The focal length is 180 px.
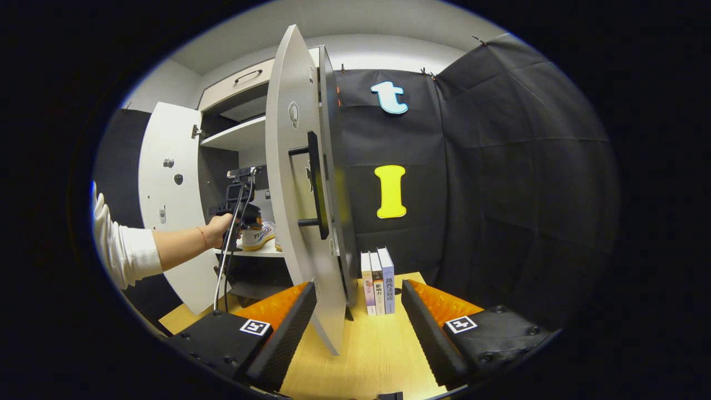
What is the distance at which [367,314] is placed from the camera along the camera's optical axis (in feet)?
1.679

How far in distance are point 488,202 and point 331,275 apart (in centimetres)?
77.3

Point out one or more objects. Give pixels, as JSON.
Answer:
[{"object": "wooden table", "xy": [378, 355]}]

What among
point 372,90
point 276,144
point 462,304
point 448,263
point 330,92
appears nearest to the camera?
point 462,304

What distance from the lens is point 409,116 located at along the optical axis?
2.870 ft

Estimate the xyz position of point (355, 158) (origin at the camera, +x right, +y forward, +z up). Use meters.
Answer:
(-0.003, 0.892, 0.272)

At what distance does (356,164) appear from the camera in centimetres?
89.6

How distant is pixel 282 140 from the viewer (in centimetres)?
18.1

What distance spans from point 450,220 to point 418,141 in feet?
1.802

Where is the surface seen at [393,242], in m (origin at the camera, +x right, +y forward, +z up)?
(0.211, 0.976, -0.246)

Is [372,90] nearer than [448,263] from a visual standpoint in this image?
Yes

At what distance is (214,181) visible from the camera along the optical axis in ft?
1.758

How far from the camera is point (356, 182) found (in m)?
0.909

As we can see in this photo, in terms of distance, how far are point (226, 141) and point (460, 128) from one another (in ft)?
3.628

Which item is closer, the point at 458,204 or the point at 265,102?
the point at 265,102

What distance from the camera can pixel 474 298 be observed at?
0.730 metres

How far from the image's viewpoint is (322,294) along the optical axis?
0.262 meters

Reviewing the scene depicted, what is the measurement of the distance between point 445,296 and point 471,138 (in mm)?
917
